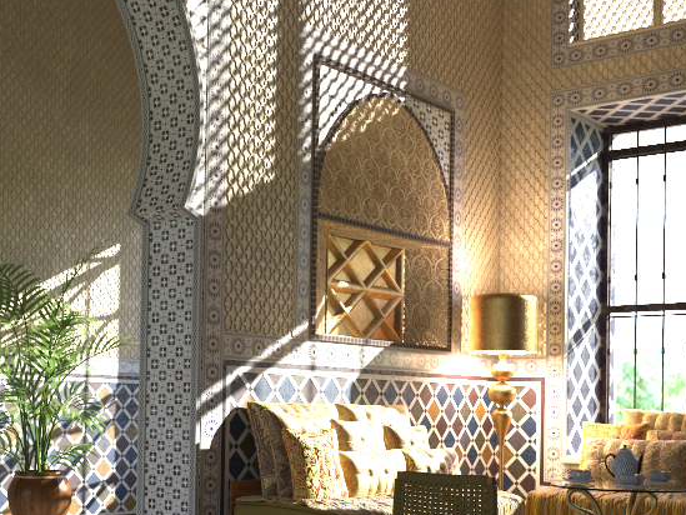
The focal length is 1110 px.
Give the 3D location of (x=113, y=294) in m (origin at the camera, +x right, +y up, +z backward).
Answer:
(-3.13, -0.50, -15.01)

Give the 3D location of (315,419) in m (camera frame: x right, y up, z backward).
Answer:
(-0.24, -1.41, -9.60)

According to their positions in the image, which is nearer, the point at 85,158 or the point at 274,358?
the point at 274,358

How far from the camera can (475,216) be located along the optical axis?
12.8m

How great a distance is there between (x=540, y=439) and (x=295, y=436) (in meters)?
4.47

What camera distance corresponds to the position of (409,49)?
39.1 feet

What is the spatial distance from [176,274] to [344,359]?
2124mm

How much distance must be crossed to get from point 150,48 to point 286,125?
141 centimetres

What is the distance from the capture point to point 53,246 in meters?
14.3

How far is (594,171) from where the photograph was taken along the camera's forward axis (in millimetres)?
13374

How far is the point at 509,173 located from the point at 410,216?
6.73ft

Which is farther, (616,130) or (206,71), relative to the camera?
(616,130)

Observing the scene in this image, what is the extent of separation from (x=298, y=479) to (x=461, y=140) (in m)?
5.15

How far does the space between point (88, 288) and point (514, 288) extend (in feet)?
18.5

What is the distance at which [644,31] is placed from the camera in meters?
12.5

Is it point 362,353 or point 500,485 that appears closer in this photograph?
point 362,353

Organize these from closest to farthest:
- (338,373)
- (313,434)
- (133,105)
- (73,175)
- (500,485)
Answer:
(313,434)
(338,373)
(500,485)
(73,175)
(133,105)

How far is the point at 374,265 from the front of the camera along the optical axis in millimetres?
11698

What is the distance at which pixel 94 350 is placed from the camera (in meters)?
13.2

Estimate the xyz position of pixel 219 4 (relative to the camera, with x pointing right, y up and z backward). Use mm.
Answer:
(-1047, 2115, -9621)

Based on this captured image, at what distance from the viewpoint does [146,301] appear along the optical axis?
9.46 m

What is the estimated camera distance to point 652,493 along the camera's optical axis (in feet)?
27.0

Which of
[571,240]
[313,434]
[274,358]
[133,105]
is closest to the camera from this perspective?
[313,434]
